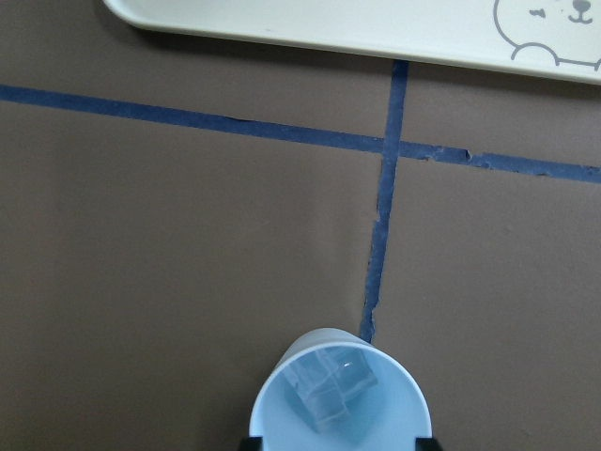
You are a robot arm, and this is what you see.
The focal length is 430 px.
Quick sanity check: pixel <457, 289> more than 0.6 meters out from the camera? (yes/no) no
So how far away from us is pixel <575, 78> in this picture? Pixel <575, 78> sits about 0.269 meters away.
What distance separates pixel <565, 250> from the camera? The depth is 0.271 meters.
Along the viewing direction, how far away is pixel <165, 211>? 0.268 meters, roughly.
Q: distance between pixel <565, 250> and pixel <319, 247>? Around 0.154 meters, point to point.
Estimate the distance from the camera to pixel <559, 372>. The depth is 0.267 meters.
does pixel <319, 247> sit further than 0.5 meters away from the lens
(yes/no) no
